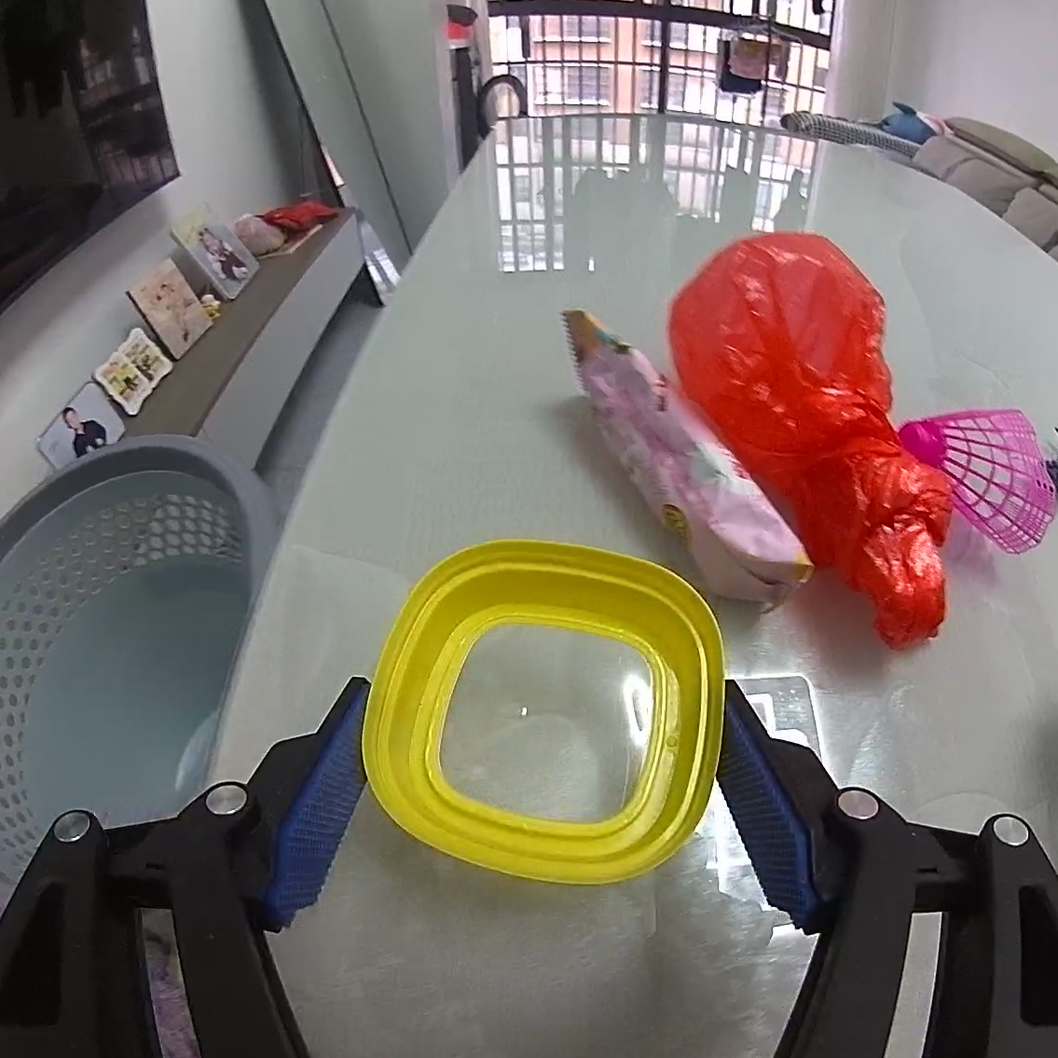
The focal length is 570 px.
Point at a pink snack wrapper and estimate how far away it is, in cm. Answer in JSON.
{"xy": [747, 554], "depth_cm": 15.6}
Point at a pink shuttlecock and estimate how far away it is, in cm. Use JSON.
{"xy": [990, 453], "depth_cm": 16.0}
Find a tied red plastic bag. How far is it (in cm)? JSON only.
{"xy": [777, 327], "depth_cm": 16.2}
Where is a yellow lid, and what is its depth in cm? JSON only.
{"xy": [633, 600], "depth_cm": 12.7}
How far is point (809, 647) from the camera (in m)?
0.165
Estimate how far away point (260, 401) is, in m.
1.061
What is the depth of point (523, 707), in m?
0.157
